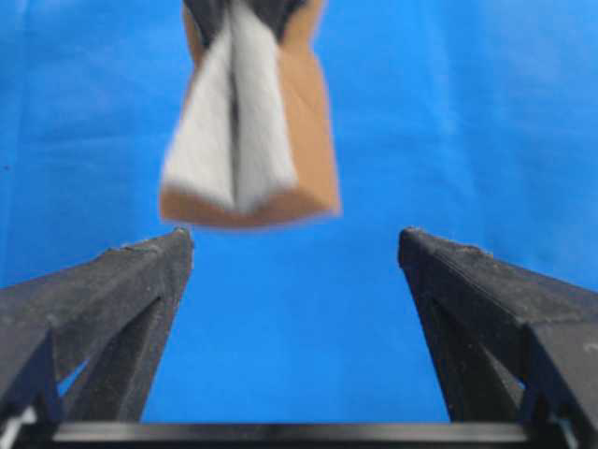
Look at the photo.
Prompt: Does the surface at 106,413 appear deeper in the image than the sponge at 245,140?
Response: no

Prompt: The surface at 596,301 or the surface at 539,28, farther from camera? Tell me briefly.
Response: The surface at 539,28 is more distant.

Prompt: Say how far the sponge at 245,140 is from the surface at 539,28. I need it in cm. Tell me briefly.
Response: Looks like 28.1cm.

